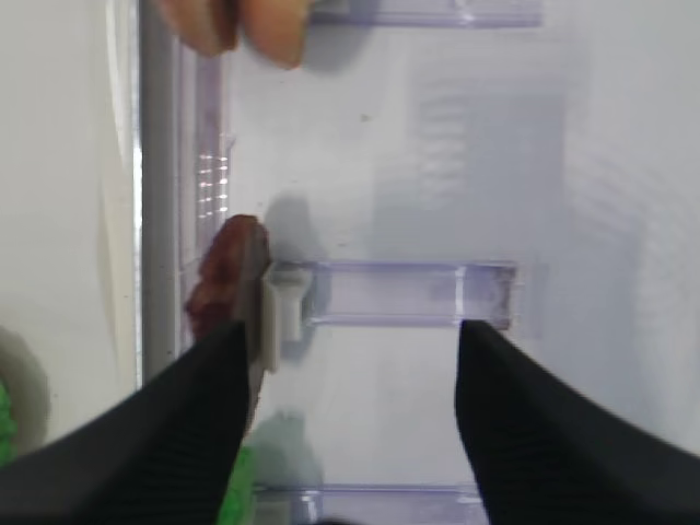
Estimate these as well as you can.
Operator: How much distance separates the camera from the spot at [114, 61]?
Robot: 25.7 centimeters
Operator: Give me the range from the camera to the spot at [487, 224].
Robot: 27.1 centimeters
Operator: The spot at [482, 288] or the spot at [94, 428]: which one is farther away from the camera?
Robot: the spot at [482, 288]
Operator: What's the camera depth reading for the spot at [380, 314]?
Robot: 28.0 centimeters
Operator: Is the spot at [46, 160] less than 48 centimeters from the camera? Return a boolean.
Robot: true
